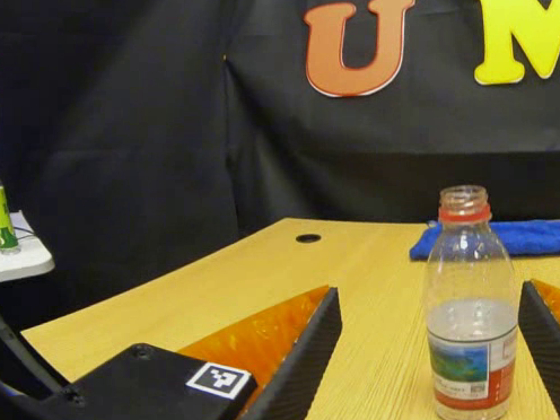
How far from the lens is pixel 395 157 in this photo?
2.390ft

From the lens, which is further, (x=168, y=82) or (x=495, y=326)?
(x=168, y=82)

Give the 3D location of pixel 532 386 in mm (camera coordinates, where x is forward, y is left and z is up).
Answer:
(215, -178, -183)

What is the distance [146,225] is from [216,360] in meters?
0.832

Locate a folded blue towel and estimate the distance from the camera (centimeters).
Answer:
(514, 238), 49.3 centimeters

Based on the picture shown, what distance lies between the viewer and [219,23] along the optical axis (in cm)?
94.2

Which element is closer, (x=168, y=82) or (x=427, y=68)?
(x=427, y=68)

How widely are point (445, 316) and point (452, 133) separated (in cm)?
58.2

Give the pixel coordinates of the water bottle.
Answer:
[469,309]

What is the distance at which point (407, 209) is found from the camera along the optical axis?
758 mm

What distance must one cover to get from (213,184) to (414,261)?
615 mm

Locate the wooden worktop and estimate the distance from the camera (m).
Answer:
[347, 269], 0.564 m

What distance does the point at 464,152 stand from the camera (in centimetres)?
63.7

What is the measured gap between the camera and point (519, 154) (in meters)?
0.576

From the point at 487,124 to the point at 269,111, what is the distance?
1.789 ft

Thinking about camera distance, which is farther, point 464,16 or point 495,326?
point 464,16

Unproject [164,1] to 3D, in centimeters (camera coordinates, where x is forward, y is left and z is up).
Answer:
(82.1, 38.9, 58.9)

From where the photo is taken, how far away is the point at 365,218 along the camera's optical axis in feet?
2.720

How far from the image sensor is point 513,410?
0.200 meters

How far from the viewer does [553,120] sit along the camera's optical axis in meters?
0.523
